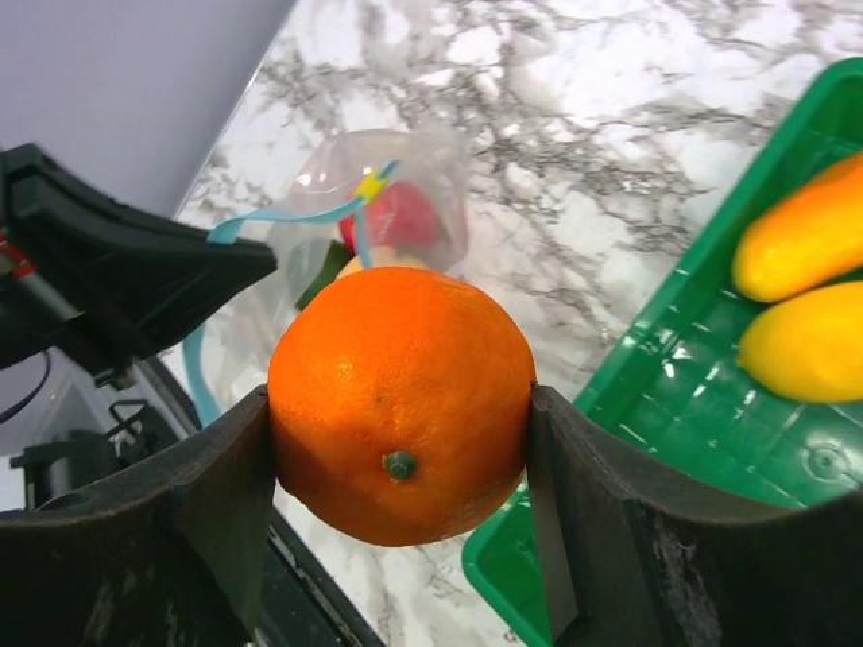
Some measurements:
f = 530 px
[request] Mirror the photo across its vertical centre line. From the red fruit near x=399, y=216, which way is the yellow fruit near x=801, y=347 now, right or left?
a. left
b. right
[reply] a
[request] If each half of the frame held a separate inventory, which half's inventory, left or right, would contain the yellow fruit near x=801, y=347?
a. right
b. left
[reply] a
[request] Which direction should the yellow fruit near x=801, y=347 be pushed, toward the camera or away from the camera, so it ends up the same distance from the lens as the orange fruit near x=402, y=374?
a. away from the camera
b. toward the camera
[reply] b
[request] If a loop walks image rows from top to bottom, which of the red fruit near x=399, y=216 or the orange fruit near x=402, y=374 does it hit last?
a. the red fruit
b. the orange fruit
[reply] b
